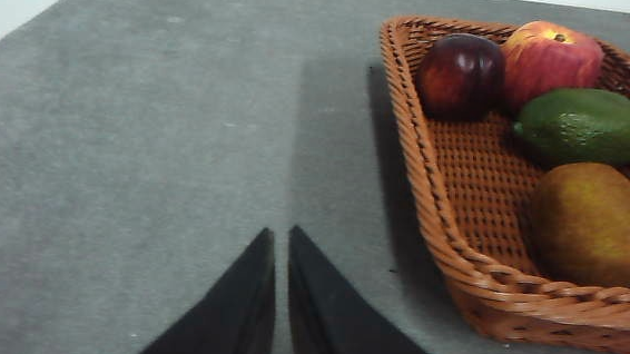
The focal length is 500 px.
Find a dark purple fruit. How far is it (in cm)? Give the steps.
Pixel: (460, 72)
Edges: (417, 74), (503, 80)
Apparent size = √((503 - 417)² + (80 - 74)²) = 86 px
True size ≈ 6.1 cm
Distance from the camera = focal length · true size / apparent size = 500 · 6.1 / 86 = 35.5 cm
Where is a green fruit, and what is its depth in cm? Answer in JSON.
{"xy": [576, 125], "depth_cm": 31.9}
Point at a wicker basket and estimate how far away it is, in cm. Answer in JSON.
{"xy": [442, 188], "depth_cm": 23.6}
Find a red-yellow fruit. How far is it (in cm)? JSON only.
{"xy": [552, 59], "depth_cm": 35.7}
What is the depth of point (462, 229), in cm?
28.9
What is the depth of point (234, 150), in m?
0.347
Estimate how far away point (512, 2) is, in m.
0.687
